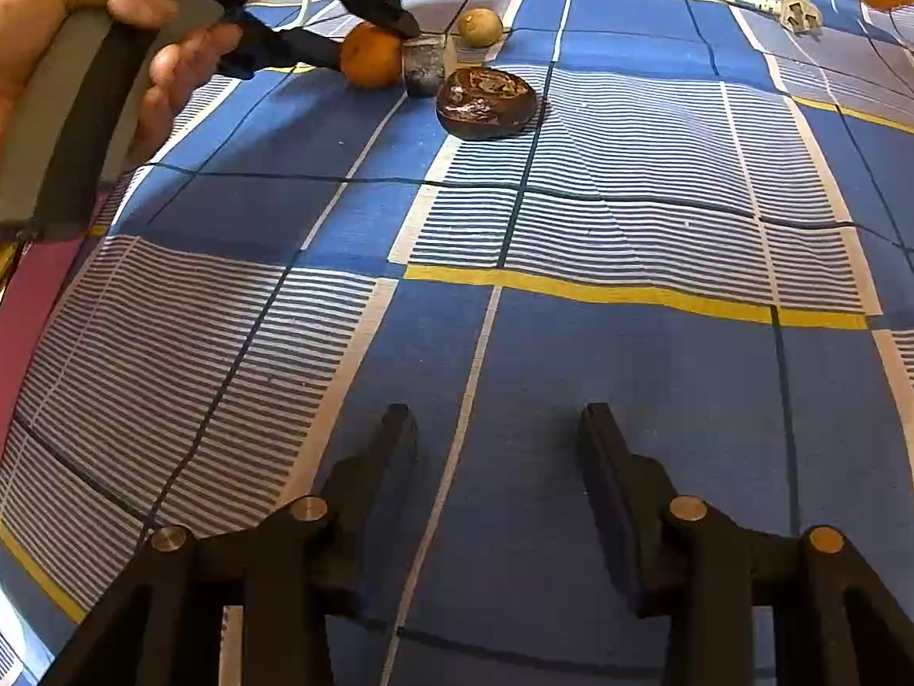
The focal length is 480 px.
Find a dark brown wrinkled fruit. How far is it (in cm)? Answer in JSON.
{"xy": [485, 103], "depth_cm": 19.7}
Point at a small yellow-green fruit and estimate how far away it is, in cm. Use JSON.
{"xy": [481, 28], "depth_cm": 26.1}
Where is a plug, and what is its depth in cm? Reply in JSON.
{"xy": [794, 12], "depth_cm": 27.2}
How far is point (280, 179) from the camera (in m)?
0.20
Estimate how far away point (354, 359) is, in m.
0.14
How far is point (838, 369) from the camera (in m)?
0.12
